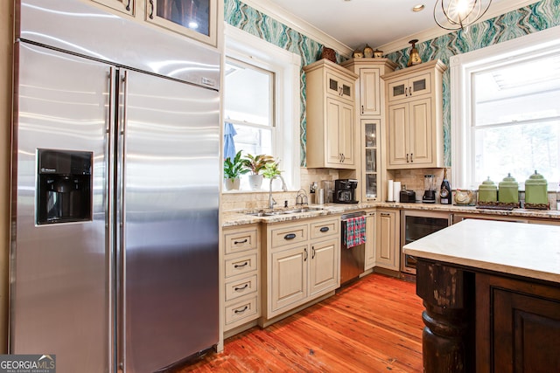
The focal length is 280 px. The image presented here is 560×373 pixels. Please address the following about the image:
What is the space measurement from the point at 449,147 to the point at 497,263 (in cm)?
314

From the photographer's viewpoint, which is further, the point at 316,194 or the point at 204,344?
the point at 316,194

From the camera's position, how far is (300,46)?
3.56 meters

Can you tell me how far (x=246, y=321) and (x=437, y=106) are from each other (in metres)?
3.31

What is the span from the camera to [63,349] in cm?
135

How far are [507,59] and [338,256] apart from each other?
3051mm

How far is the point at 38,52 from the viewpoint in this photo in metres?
1.26

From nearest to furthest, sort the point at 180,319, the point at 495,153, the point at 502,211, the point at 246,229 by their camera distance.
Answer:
the point at 180,319 → the point at 246,229 → the point at 502,211 → the point at 495,153

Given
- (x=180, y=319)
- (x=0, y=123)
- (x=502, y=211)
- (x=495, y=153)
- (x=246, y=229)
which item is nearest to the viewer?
(x=0, y=123)

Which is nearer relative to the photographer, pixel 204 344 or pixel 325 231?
pixel 204 344

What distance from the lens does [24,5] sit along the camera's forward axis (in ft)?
4.04

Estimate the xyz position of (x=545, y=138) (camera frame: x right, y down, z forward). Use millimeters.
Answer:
(2944, -533, 3113)

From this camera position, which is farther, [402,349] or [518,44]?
[518,44]

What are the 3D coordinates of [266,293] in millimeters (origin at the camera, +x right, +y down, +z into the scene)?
(-112, 883, 2324)

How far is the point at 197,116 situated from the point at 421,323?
7.94 ft

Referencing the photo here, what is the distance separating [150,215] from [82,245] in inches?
13.7

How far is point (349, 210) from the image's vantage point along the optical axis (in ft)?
10.4

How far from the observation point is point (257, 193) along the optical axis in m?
3.04

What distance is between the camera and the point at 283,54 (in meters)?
3.32

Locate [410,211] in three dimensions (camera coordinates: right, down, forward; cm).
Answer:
(159, 31, 341)

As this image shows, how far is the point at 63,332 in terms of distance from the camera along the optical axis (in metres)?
1.35

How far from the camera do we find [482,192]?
3.16 m

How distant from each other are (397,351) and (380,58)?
138 inches
